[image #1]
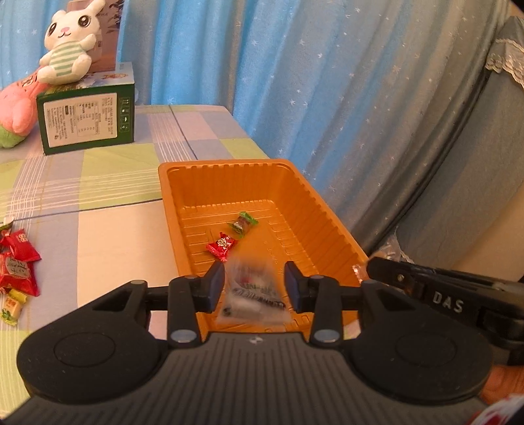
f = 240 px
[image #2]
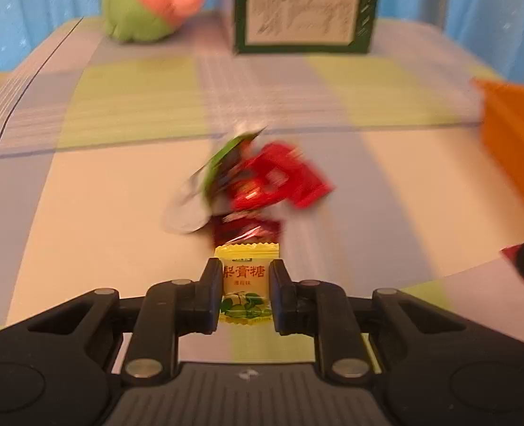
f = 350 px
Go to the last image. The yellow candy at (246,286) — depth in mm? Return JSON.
{"value_mm": 150}
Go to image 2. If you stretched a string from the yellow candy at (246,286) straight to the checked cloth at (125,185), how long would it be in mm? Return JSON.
{"value_mm": 167}
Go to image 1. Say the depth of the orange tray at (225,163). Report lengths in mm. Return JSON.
{"value_mm": 356}
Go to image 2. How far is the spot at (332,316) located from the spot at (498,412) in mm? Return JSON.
{"value_mm": 48}
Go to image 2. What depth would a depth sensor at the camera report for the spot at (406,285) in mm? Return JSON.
{"value_mm": 227}
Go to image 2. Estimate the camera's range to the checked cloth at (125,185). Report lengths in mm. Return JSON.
{"value_mm": 270}
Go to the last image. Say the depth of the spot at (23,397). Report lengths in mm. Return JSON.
{"value_mm": 46}
